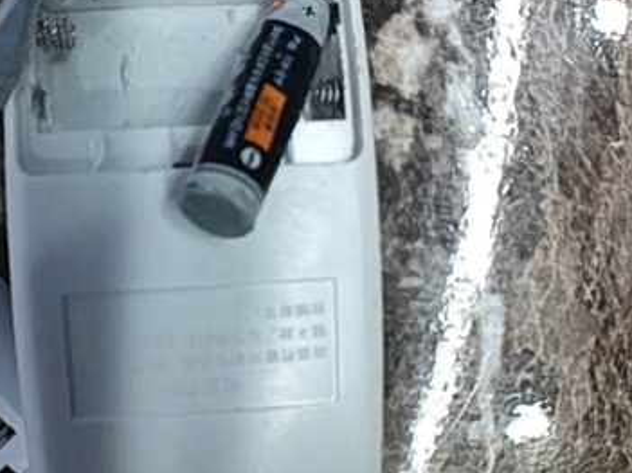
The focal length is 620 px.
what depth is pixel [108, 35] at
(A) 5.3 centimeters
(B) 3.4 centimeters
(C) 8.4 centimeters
(C) 8.4 centimeters
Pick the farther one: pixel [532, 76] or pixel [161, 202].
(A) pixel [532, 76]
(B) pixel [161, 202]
(A) pixel [532, 76]
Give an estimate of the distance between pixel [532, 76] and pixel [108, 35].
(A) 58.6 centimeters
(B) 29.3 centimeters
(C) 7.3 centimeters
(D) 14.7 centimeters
(C) 7.3 centimeters
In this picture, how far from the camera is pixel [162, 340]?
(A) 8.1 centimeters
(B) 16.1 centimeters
(A) 8.1 centimeters
